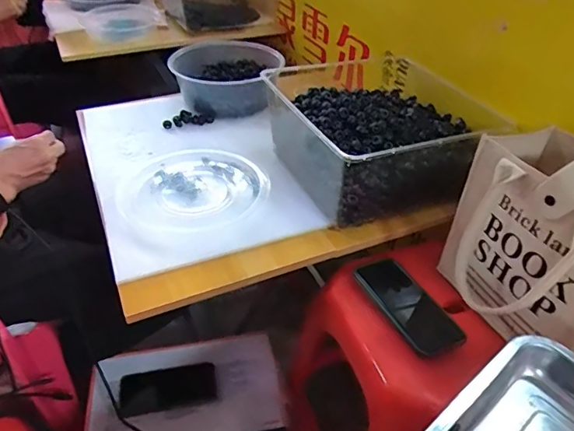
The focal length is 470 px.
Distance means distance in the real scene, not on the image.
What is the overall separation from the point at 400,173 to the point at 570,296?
0.261 m

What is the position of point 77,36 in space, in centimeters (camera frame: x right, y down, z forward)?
(-53.7, -45.7, 119.9)

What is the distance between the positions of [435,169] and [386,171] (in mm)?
73

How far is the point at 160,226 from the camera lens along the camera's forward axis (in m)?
0.719

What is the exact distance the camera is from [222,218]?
2.306 ft

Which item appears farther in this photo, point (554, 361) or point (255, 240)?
point (255, 240)

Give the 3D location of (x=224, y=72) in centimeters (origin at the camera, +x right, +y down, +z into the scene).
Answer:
(-14.0, -32.0, 104.8)

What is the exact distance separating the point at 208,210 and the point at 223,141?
0.685ft

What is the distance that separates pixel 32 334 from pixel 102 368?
0.488 feet

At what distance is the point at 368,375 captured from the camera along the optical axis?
61.0cm

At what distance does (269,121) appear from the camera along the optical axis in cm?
86.5

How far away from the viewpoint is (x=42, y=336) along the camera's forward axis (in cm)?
76.4

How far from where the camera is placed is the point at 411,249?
0.728m

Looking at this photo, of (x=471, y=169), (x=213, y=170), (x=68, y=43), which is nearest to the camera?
(x=471, y=169)

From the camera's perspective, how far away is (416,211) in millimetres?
715

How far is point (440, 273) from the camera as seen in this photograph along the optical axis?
27.56 inches

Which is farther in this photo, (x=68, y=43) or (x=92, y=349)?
(x=68, y=43)

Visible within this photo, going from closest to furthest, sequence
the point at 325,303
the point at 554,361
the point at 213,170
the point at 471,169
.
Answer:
1. the point at 554,361
2. the point at 471,169
3. the point at 325,303
4. the point at 213,170

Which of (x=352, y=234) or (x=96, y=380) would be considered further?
(x=96, y=380)

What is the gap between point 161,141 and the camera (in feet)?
2.877

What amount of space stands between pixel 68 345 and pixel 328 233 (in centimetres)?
52.1

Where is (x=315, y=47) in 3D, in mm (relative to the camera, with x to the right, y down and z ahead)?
(74, -440, 1228)

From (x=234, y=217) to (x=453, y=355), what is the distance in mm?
355
